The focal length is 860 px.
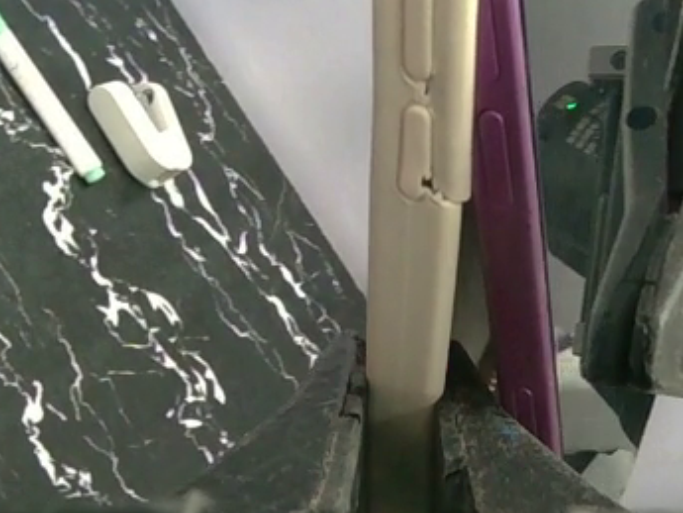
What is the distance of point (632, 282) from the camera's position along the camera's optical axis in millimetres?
155

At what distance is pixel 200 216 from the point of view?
57.6 cm

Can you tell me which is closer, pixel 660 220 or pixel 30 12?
pixel 660 220

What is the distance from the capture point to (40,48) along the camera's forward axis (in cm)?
51.4

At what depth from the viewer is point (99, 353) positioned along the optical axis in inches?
17.81

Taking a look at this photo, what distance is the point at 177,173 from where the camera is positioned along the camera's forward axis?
1.766ft

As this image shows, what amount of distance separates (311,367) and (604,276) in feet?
1.517

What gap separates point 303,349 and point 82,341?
0.195m

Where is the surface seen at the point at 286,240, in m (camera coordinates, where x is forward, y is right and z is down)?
(0.650, -0.040, -0.012)

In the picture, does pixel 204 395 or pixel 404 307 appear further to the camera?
pixel 204 395

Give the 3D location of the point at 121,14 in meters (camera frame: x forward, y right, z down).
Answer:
(0.599, -0.149, -0.165)

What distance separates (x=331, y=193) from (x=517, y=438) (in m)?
0.625

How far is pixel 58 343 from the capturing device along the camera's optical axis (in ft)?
1.418

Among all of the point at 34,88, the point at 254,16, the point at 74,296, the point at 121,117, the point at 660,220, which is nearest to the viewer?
the point at 660,220

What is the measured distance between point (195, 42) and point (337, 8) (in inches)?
4.43

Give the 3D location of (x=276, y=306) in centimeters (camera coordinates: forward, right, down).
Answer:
(60.3, -4.4, 3.4)

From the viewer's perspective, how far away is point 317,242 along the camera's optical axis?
0.686m

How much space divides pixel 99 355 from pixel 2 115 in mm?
138

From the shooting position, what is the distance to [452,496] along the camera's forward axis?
8.0 cm

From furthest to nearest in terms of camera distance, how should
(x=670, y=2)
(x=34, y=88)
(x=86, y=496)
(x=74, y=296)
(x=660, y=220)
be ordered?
(x=34, y=88) > (x=74, y=296) > (x=86, y=496) > (x=670, y=2) > (x=660, y=220)

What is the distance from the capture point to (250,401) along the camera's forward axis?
536 mm

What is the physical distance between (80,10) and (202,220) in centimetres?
15.4

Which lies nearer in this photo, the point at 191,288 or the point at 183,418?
the point at 183,418
